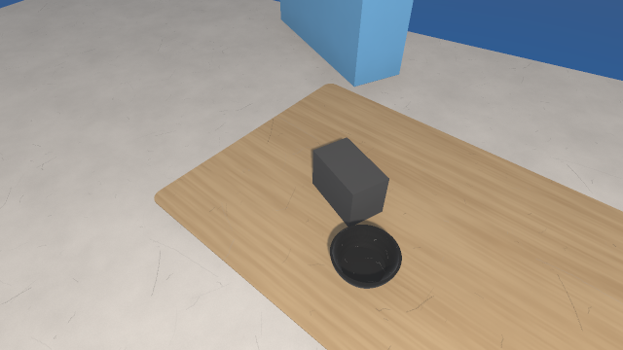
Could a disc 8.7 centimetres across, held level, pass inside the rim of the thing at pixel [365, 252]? No.
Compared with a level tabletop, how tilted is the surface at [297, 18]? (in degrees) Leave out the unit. 90
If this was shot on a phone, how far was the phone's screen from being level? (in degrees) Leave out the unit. 45
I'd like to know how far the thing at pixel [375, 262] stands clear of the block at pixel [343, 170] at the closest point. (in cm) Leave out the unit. 1.4
